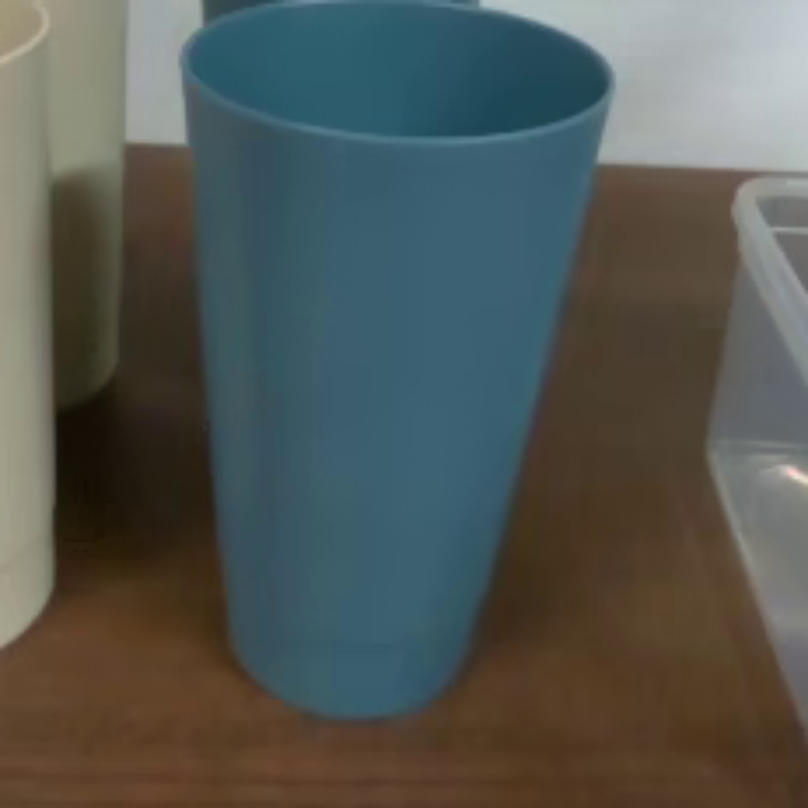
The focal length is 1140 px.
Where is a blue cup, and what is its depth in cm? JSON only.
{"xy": [435, 253], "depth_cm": 21.3}
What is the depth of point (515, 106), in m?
0.265
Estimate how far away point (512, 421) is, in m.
0.252
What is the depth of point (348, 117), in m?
0.283
